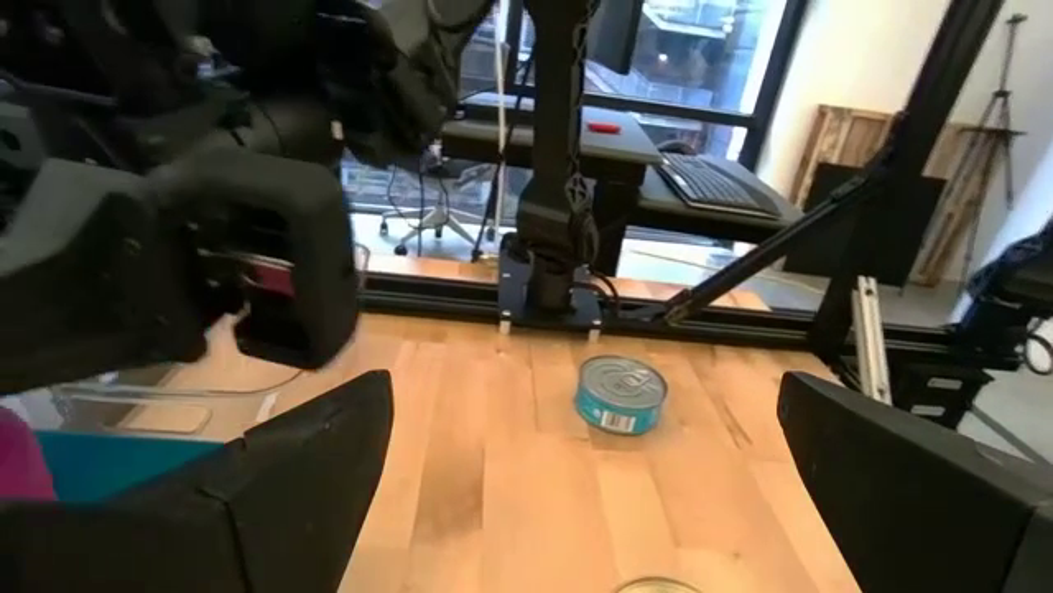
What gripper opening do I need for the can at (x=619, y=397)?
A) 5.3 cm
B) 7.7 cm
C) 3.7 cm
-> B
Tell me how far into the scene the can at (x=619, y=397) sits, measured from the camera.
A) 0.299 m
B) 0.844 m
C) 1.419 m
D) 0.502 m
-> D
